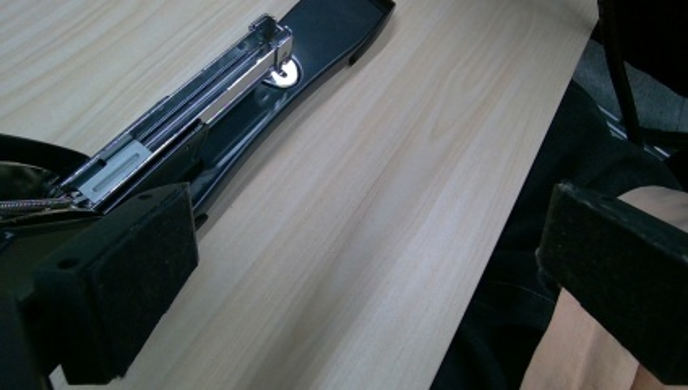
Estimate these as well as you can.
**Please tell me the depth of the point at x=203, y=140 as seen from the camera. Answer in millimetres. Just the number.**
161

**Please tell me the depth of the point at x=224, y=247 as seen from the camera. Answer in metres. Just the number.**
0.176

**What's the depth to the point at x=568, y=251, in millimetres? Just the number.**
85

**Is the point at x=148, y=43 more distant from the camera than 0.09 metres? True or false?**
True

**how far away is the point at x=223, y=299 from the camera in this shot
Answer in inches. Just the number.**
6.6

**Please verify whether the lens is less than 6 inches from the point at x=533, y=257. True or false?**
False

